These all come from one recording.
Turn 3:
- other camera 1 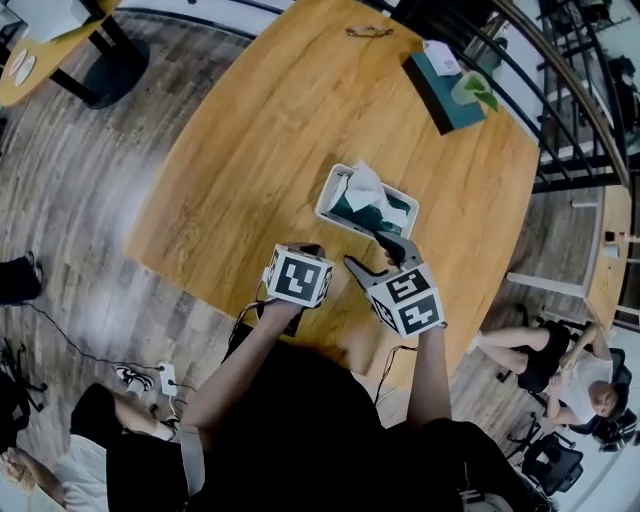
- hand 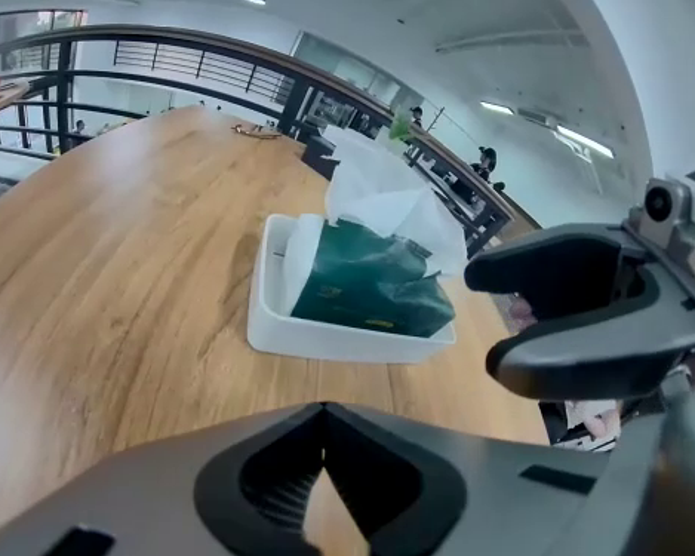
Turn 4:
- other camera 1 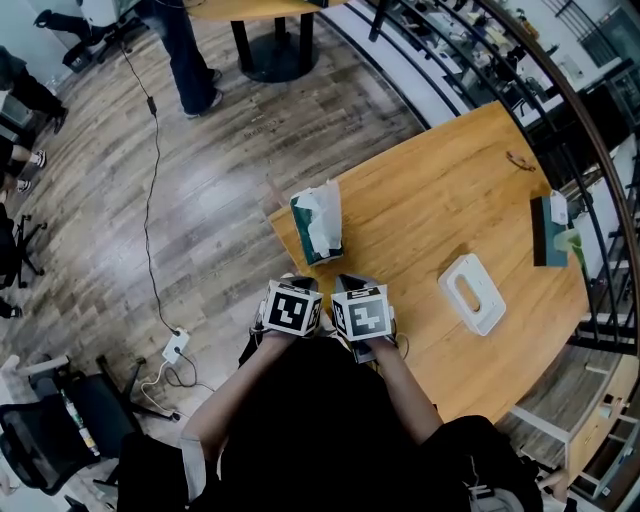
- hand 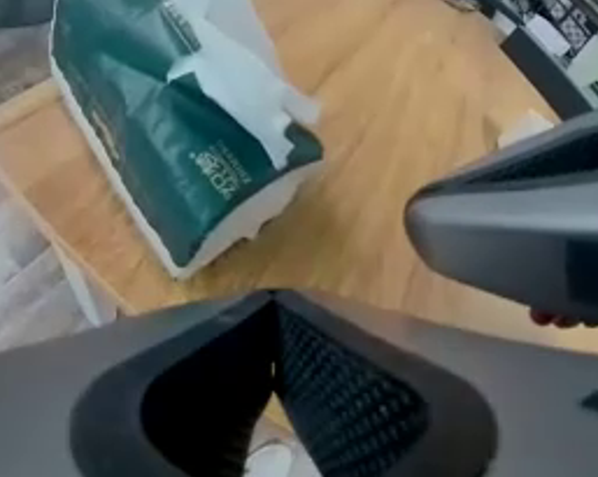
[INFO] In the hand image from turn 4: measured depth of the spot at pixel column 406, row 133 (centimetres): 34.0
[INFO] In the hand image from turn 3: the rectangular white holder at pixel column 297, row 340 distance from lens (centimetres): 16.5
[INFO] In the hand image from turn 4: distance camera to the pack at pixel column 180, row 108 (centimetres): 12.9
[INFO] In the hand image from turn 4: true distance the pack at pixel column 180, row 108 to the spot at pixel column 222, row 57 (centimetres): 2.8
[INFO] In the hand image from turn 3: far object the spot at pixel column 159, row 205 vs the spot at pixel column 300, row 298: spot at pixel column 159, row 205
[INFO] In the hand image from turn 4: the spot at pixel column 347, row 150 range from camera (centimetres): 29.3
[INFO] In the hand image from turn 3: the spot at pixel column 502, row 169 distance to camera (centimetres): 443.1
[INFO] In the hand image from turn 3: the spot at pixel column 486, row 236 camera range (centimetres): 133.0
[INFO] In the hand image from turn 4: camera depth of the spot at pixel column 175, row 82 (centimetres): 12.4
